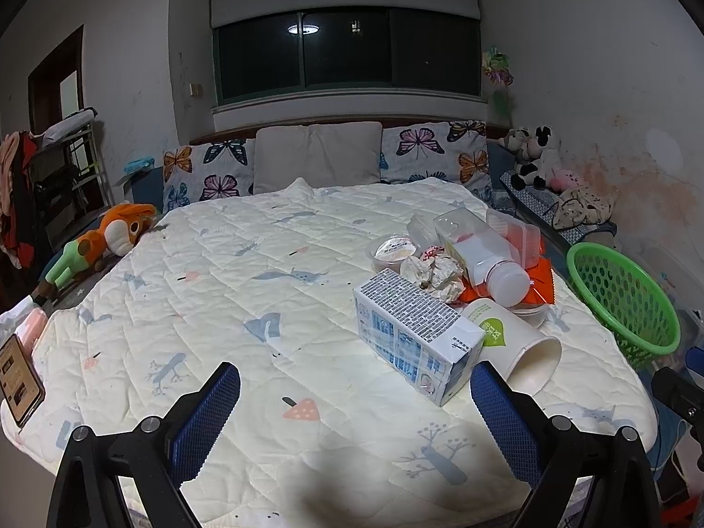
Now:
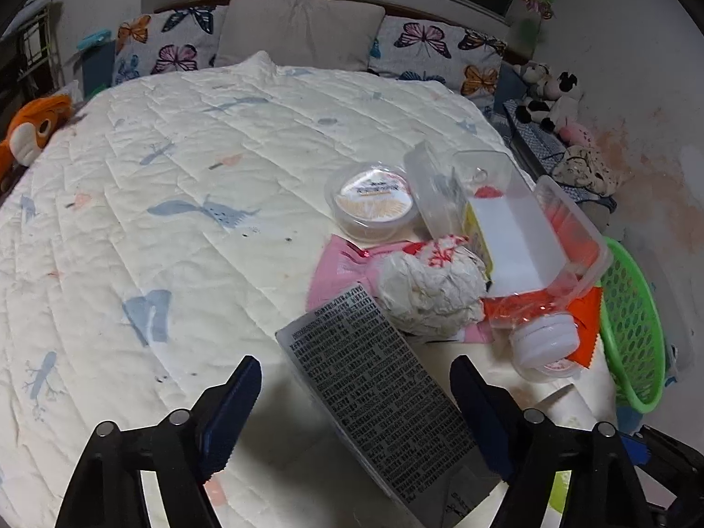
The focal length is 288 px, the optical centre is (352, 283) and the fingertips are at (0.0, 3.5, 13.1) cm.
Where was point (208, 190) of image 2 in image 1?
[292, 266]
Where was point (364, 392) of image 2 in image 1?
[396, 300]
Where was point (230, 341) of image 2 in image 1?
[320, 332]
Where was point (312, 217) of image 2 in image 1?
[360, 272]
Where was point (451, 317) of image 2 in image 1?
[444, 290]
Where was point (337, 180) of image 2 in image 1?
[371, 249]
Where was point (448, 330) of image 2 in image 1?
[447, 296]
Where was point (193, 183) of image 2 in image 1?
[280, 263]
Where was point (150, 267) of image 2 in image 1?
[262, 304]
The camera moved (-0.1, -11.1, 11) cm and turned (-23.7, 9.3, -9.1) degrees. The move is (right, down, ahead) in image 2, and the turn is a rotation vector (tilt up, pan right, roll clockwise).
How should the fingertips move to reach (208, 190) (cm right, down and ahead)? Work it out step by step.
Match in image 1: (292, 266)
Lens distortion: too large to triangulate
Depth by eye ≈ 21.4 cm
Right of the camera ≈ -12.3 cm
Down from the camera ≈ -7.9 cm
From the fingertips = (right, down, depth) - fingertips = (-12.3, -7.9, 21.4) - (0.0, 3.5, 13.1) = (-12.3, -11.4, 8.3) cm
Between the fingers? no
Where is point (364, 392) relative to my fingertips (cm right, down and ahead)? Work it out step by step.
Match in image 1: (396, 300)
Lens distortion: small
With the camera's turn undone = (396, 300) rotated by (23.7, -9.3, 9.1) degrees = (356, 181)
Disparity in y = 181 - 392 = -211 px
Pixels from centre = 181 - 283 = -102 px
Depth = (focal length · move down - pixels from centre · move ahead) / disparity = (288 · (-11.1) - (-102) · 11) / (-211) = (-3196.8 - (-1122)) / (-211) = -2074.8 / (-211) = 9.8 cm
Right of the camera ≈ 0.4 cm
Down from the camera ≈ 3.9 cm
From the fingertips = (right, down, depth) - fingertips = (0.4, 3.9, 9.8) - (0.0, 3.5, 13.1) = (0.4, 0.4, -3.3) cm
Between the fingers? maybe
